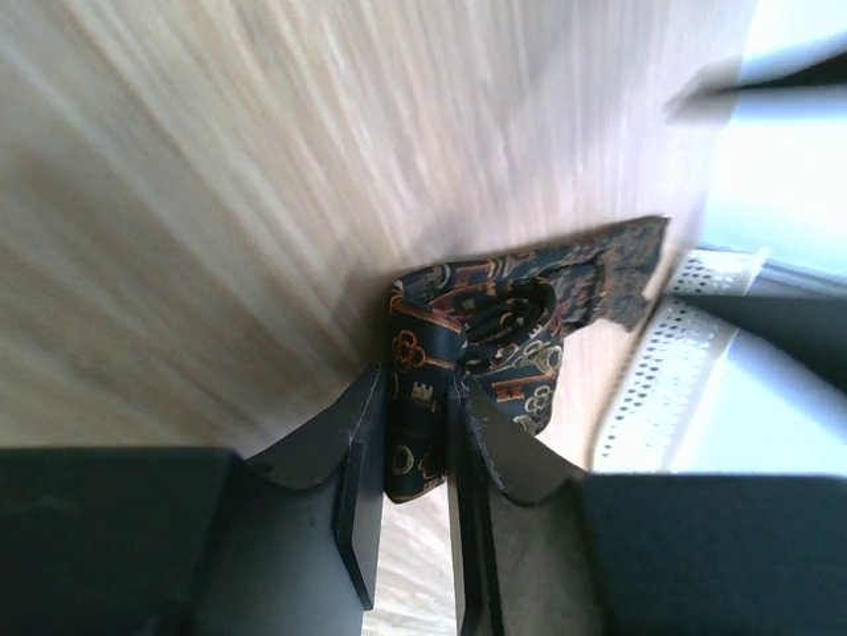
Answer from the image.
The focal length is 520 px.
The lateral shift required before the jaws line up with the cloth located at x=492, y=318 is 2.6 cm right.
